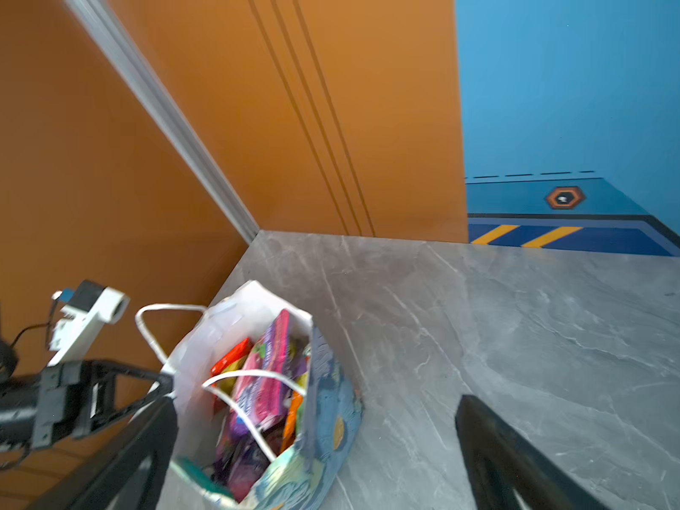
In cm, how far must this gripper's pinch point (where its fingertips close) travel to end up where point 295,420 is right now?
22.5

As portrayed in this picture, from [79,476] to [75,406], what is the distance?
0.288 m

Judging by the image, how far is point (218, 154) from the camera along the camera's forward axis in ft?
2.315

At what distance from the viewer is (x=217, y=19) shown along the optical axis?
1.479 feet

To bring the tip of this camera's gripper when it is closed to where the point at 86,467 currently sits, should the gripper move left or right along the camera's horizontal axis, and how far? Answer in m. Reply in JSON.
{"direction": "left", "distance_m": 0.049}

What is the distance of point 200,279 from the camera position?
2.495 feet

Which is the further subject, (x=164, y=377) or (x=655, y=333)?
(x=655, y=333)

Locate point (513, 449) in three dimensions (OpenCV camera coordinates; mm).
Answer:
(41, 44, 74)

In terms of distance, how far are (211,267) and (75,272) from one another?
30.7 cm

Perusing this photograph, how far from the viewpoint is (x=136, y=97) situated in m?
0.589

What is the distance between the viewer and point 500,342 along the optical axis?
0.476 meters

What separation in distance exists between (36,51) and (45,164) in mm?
184

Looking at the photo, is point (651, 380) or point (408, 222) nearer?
point (651, 380)

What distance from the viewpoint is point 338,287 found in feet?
2.142

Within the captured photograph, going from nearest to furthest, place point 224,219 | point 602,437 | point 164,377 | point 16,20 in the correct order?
1. point 164,377
2. point 602,437
3. point 16,20
4. point 224,219

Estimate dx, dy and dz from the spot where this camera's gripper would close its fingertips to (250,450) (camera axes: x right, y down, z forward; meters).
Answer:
(-0.083, 0.140, 0.197)

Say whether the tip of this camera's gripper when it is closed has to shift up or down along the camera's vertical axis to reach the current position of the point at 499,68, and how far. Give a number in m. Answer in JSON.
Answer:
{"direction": "up", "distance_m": 0.270}

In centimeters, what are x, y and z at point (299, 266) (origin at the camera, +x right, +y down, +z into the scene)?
(-10.9, 2.6, 73.9)

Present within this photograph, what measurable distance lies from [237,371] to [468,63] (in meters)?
0.466

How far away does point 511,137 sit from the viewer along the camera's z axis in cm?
43.4

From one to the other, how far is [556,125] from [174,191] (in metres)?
0.753

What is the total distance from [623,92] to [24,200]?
88.8 centimetres

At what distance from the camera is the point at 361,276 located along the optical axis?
65.0cm

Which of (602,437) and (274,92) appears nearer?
(602,437)

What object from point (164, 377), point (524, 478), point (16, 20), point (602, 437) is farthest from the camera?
point (16, 20)

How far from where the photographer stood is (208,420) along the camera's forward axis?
1.160 feet

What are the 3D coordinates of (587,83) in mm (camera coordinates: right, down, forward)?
(288, -189, 359)
